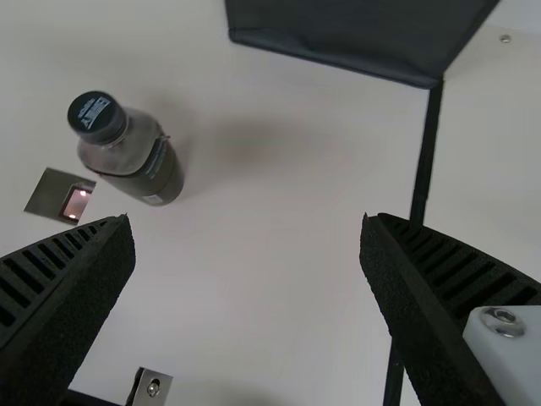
After turning the picture upside down, would the narrow black strip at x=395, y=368 end up nearer the top edge than the bottle at x=124, y=147?
yes

If someone meant to list the narrow black strip and the bottle at x=124, y=147 from right to left but mistakenly went left to right, which would they name first, the bottle at x=124, y=147 or the narrow black strip?
the bottle

If a pointer moved straight across the picture from right to left, would it pass the bottle at x=124, y=147 before the narrow black strip?
no

After rotating the image 180 degrees, would the narrow black strip be shown higher than the bottle at x=124, y=147?
yes

